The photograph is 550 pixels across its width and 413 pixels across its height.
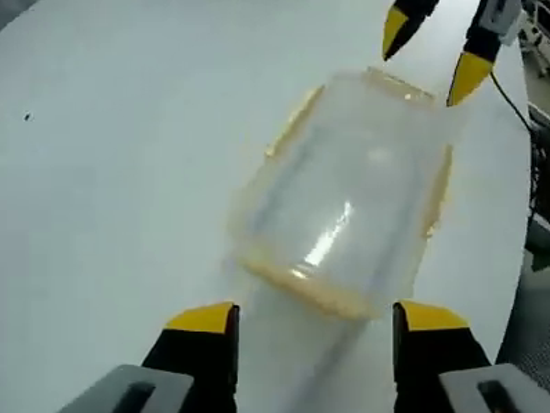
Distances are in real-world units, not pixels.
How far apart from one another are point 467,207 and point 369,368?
6.88 inches

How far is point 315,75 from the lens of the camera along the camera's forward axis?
30.8cm

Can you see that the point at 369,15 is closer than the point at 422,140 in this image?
No

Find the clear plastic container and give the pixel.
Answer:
(346,191)

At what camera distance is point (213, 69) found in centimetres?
31.3

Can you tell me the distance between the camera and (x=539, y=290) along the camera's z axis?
0.623 feet

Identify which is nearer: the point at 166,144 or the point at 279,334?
the point at 279,334

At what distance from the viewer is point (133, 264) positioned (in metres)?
0.22

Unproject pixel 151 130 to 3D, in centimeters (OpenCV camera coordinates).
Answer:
(-12.9, -7.2, 27.4)

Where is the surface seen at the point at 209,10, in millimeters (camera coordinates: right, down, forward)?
(-119, -300, 379)

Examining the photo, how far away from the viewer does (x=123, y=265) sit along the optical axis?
0.712 feet

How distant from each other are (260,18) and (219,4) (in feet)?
0.30

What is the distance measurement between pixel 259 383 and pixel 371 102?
289 millimetres

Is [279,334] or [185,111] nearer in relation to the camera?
[279,334]

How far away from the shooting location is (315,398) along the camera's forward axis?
17.7 centimetres

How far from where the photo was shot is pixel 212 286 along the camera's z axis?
0.21 meters

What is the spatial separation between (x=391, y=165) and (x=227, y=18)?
32.1 centimetres

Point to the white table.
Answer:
(76, 138)

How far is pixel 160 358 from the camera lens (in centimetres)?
7.5
